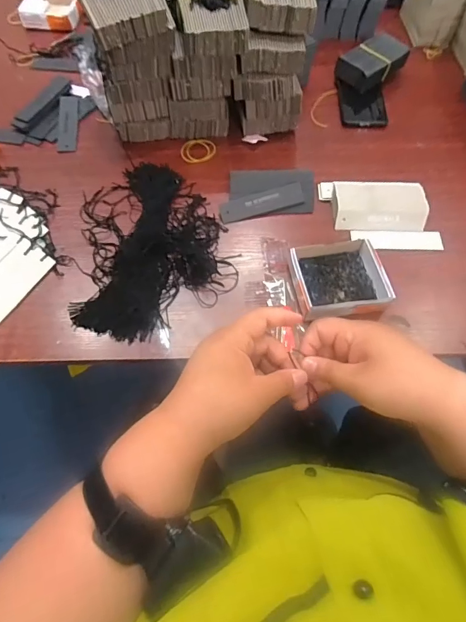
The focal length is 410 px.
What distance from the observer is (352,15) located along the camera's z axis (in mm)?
814

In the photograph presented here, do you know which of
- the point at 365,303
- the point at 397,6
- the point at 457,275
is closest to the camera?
the point at 365,303

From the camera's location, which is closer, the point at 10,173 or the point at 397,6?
the point at 10,173

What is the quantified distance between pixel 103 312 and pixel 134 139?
1.093ft

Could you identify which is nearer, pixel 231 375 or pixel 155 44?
pixel 231 375

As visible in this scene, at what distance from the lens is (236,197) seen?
618 mm

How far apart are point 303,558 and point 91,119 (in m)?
0.744

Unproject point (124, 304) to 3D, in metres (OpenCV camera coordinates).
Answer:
(-0.143, -0.008, 0.527)

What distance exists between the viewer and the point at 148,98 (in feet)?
2.085

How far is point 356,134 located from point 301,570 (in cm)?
67.9

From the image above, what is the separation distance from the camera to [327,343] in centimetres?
35.0

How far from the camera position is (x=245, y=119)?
0.675m

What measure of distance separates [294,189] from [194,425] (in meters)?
0.439

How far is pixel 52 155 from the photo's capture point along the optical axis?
0.679 m

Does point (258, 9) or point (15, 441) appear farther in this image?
point (15, 441)

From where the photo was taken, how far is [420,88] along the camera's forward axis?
2.590 ft

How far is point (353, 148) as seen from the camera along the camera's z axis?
0.698m

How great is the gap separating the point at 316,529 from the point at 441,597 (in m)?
0.078

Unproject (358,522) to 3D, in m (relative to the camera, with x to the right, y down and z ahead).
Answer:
(0.079, 0.134, 0.257)

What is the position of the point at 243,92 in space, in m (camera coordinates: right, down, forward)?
(0.015, -0.335, 0.634)

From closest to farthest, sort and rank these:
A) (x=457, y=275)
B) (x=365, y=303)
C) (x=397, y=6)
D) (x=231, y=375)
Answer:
(x=231, y=375)
(x=365, y=303)
(x=457, y=275)
(x=397, y=6)

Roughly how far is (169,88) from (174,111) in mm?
39

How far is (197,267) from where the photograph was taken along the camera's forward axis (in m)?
0.566
